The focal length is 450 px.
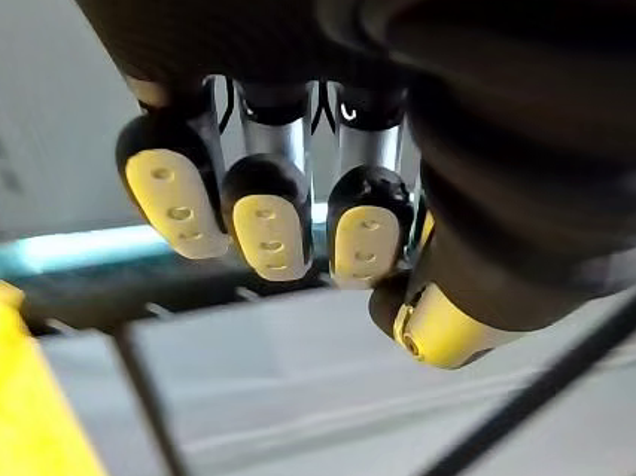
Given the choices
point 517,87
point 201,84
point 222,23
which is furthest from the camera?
point 201,84

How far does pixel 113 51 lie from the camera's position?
89 millimetres

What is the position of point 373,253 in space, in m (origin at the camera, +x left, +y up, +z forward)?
(-0.015, -0.004, 0.118)

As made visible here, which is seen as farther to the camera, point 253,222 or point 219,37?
point 253,222

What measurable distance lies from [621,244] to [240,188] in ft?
0.27

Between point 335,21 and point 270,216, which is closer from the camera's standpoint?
point 335,21

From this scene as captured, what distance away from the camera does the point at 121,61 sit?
0.297ft

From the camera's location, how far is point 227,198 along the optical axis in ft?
0.38

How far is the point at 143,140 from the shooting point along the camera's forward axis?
0.11 m

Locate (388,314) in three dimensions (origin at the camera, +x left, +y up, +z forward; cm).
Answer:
(-2.1, -2.3, 13.1)

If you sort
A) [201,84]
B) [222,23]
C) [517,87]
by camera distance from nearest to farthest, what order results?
[517,87] < [222,23] < [201,84]

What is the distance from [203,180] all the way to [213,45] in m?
0.04

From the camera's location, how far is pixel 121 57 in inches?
3.52

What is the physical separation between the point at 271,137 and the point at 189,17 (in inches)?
2.02

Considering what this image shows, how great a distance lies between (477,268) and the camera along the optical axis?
74 mm

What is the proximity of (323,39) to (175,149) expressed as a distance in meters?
0.05

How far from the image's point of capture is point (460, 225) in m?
0.07

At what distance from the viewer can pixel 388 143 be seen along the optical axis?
11.7cm

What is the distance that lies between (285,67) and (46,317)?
19.2cm

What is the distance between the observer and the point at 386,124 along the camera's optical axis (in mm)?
112

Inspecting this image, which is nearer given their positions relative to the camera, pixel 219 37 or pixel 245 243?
pixel 219 37

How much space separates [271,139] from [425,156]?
6.3 centimetres

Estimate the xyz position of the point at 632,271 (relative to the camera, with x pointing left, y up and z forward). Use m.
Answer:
(-0.051, -0.005, 0.067)
